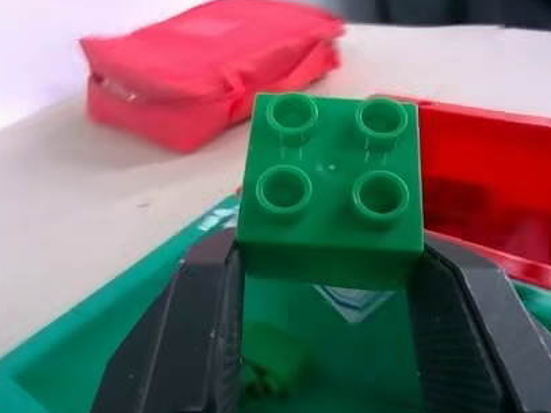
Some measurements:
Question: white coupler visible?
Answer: No

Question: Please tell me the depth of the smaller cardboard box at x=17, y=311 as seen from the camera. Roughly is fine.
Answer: I can't tell, because I don't see any smaller cardboard box.

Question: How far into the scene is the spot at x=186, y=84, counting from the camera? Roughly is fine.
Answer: 45 cm, roughly.

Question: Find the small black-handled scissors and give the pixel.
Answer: The camera can't see the small black-handled scissors from here.

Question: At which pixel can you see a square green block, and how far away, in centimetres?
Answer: x=329, y=191, 9 cm

